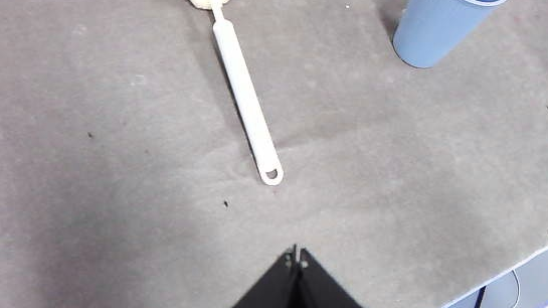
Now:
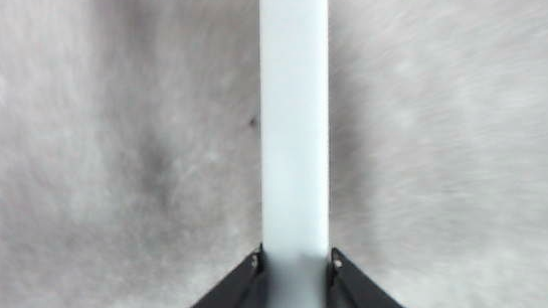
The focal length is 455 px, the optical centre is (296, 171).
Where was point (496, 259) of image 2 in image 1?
[361, 133]
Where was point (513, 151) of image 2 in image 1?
[359, 93]
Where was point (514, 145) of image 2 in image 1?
[359, 91]
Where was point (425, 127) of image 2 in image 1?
[321, 86]
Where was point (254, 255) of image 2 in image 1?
on the gripper
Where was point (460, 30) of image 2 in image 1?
[327, 51]
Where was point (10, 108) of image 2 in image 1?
[146, 85]
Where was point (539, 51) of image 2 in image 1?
[361, 57]
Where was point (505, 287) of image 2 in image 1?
[368, 144]
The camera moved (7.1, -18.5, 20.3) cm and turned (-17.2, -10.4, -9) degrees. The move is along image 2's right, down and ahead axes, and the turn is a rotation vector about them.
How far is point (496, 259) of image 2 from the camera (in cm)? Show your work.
Match in image 1: (361, 133)
Lens distortion: small
Without the rotation = (361, 133) rotated by (17.2, 10.4, 9) degrees = (474, 2)
Parallax in y = 2 - 259 = -257 px
Pixels from centre = 2 - 171 = -169 px
Depth = (focal length * move down - pixels from centre * move ahead) / parallax = (455 * (-18.5) - (-169) * 20.3) / (-257) = (-8417.5 - (-3430.7)) / (-257) = -4986.8 / (-257) = 19.4 cm
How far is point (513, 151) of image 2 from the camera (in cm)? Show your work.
Match in image 1: (359, 93)
Lens distortion: small
Without the rotation = (359, 93) rotated by (17.2, 10.4, 9) degrees = (483, -48)
Parallax in y = -48 - 151 = -199 px
Pixels from centre = -48 - 171 = -219 px
Depth = (focal length * move down - pixels from centre * move ahead) / parallax = (455 * (-18.5) - (-219) * 20.3) / (-199) = (-8417.5 - (-4445.7)) / (-199) = -3971.8 / (-199) = 20.0 cm
